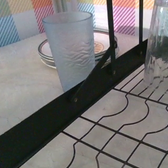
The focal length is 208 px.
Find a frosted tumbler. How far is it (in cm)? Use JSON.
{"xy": [69, 47], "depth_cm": 32.9}
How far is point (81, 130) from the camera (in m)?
0.320
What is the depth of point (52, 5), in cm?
80.9
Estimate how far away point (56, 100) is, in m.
0.262
